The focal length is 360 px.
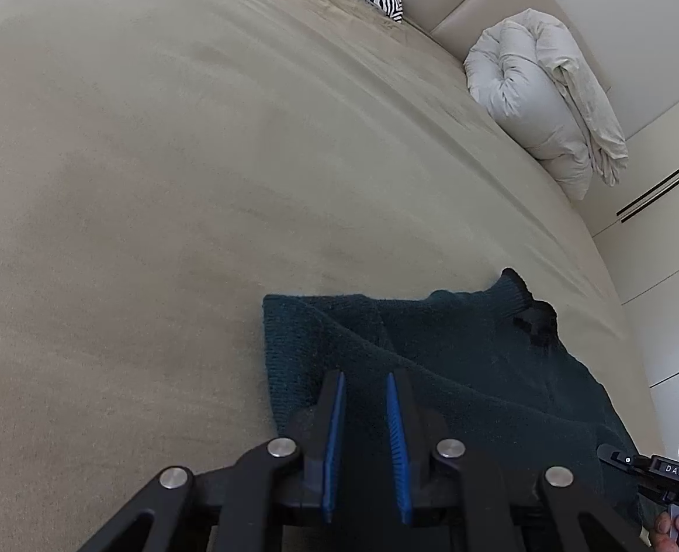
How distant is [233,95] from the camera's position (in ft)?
0.624

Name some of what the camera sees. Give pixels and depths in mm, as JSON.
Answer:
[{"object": "beige bed", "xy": [130, 172], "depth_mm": 121}, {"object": "dark teal knitted sweater", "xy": [457, 366], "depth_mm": 185}, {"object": "rolled white duvet", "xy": [546, 96], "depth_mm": 848}]

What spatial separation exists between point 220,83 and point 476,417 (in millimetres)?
243

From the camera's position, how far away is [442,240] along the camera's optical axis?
0.860 ft

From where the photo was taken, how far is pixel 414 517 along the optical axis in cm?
6.0

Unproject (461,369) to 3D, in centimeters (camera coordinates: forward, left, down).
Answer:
(18.6, -6.8, 5.2)

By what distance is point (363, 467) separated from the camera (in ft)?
0.385

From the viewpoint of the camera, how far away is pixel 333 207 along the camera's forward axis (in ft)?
0.640

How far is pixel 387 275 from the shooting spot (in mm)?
194

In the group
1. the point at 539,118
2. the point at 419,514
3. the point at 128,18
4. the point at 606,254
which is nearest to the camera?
the point at 419,514

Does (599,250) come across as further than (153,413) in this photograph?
Yes

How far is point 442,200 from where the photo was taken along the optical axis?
0.305 metres

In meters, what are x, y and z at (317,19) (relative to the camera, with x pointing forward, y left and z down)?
(0.412, 0.038, -0.363)

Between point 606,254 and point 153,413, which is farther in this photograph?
point 606,254

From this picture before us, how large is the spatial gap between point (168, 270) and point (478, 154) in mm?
536

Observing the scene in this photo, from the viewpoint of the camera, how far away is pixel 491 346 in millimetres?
213

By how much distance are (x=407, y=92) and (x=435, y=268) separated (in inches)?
13.67

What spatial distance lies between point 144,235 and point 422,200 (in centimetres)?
21.7
